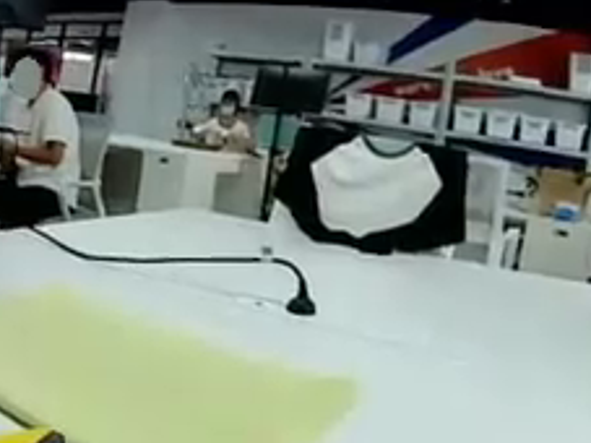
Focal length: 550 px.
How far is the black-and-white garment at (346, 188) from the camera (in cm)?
135.6
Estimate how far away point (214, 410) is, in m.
0.384
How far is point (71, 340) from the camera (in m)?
0.445
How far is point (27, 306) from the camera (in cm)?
49.4
